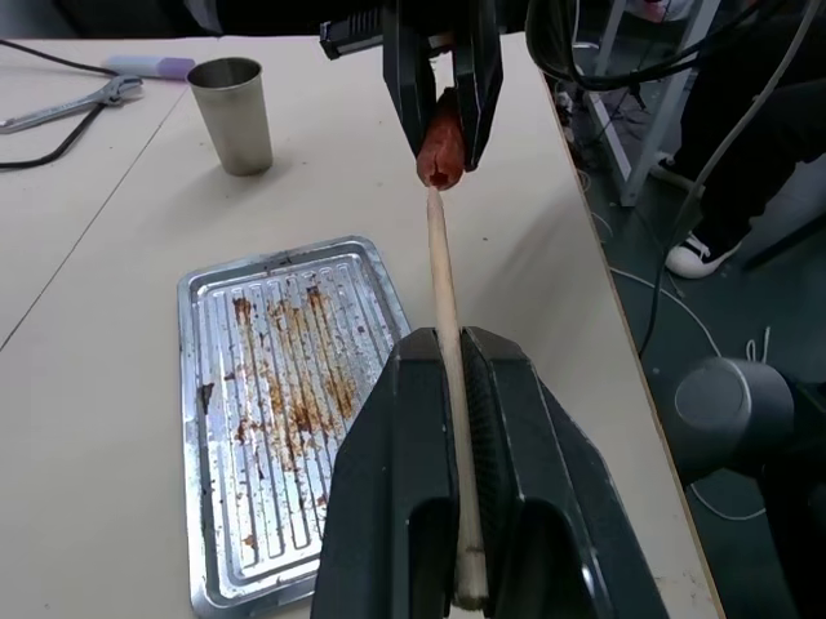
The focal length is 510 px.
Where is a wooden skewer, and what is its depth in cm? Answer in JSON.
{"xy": [471, 574], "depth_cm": 6.7}
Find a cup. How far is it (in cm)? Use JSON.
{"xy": [227, 90], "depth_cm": 38.7}
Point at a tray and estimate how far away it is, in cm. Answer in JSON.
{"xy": [291, 332], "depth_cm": 32.3}
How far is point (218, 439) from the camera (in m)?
0.271
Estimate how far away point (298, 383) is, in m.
0.296
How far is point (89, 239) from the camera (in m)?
0.399
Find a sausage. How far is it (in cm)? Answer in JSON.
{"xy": [440, 161], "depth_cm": 15.5}
